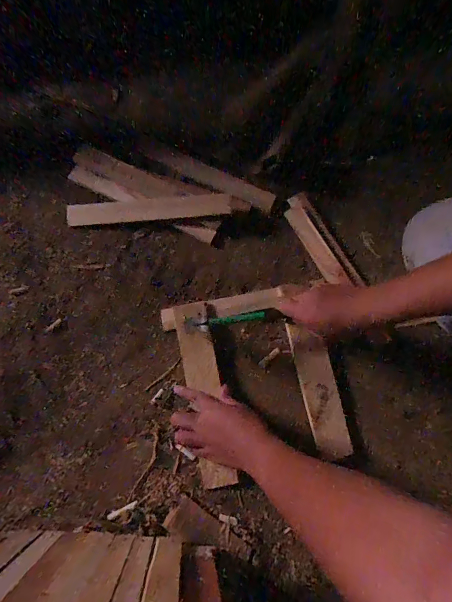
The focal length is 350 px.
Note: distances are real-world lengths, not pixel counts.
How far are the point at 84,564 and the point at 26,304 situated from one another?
0.394 metres

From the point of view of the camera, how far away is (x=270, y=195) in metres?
0.625

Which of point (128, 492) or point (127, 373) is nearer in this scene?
point (128, 492)

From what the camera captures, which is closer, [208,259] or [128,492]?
[128,492]

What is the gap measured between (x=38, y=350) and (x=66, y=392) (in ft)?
0.275

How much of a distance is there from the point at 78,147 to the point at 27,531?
0.578m

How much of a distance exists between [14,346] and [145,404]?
0.769 feet

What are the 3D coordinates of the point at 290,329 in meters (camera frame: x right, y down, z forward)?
(0.108, 0.048, 0.577)

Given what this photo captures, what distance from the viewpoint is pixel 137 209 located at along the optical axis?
61.4 centimetres

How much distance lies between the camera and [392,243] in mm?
592

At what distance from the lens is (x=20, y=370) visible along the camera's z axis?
56.1 centimetres

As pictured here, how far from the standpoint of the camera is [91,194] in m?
0.612

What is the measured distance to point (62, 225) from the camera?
0.610 m

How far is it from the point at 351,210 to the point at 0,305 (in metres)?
0.618

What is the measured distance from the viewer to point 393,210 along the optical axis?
22.77 inches

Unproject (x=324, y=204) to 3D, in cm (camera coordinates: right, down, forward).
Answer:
(17.6, -17.3, 61.4)

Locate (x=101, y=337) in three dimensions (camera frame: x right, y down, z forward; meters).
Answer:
(-0.209, 0.061, 0.585)

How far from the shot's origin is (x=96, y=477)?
516 millimetres

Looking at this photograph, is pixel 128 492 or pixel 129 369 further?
pixel 129 369

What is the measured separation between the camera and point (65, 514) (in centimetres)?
48.3

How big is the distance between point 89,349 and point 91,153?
1.091 ft
